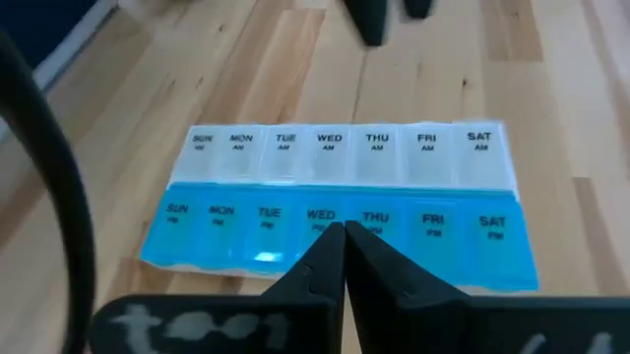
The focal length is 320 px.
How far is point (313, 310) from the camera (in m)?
0.04
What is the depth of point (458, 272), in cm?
13.3
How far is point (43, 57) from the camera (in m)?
0.30
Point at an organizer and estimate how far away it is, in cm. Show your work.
Position in the image: (270, 181)
Endpoints: (167, 187), (520, 207)
Size in pixels = √((520 − 167)² + (207 − 187)²) = 354 px
Real size ≈ 17.6 cm
Depth = focal length × real size ÷ size in pixels = 320 × 17.6 ÷ 354 = 15.9 cm
